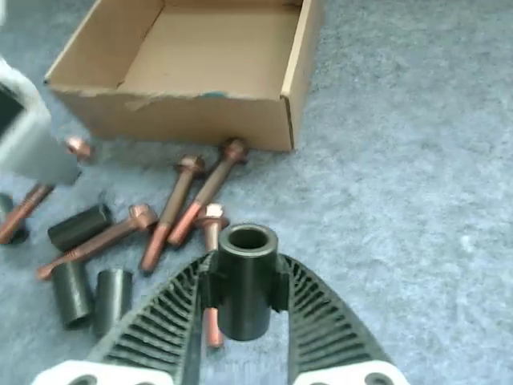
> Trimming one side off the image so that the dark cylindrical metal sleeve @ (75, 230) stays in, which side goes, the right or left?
right
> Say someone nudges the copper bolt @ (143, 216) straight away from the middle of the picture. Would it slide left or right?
left
